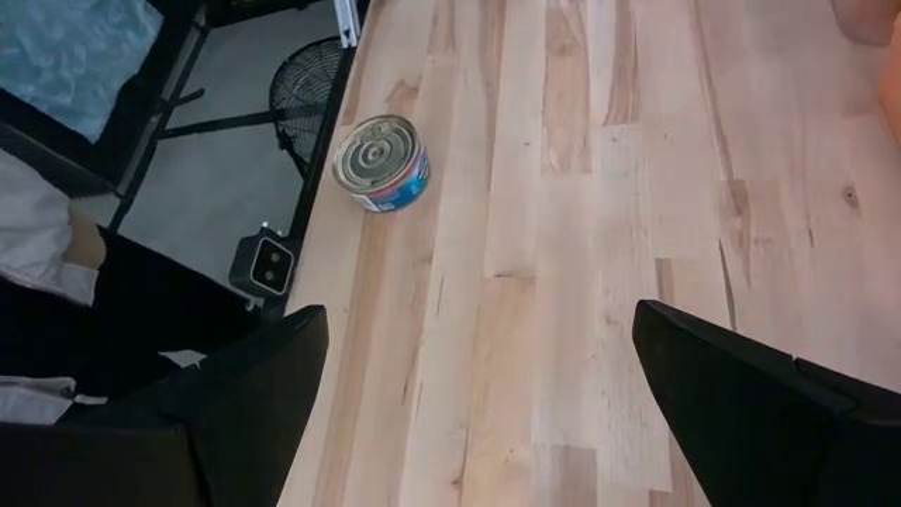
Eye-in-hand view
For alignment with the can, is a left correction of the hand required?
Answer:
yes
